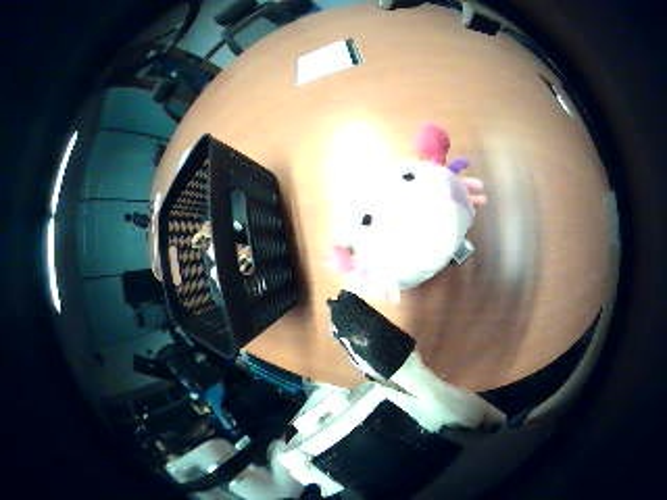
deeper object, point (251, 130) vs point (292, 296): Point (251, 130).
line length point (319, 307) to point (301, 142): 27.9cm.
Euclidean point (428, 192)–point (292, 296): 22.5cm.
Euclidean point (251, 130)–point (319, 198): 27.6cm.
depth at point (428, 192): 9.7cm.
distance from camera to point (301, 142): 24.0cm.
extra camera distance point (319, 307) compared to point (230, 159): 8.1cm.
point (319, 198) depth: 23.0cm.
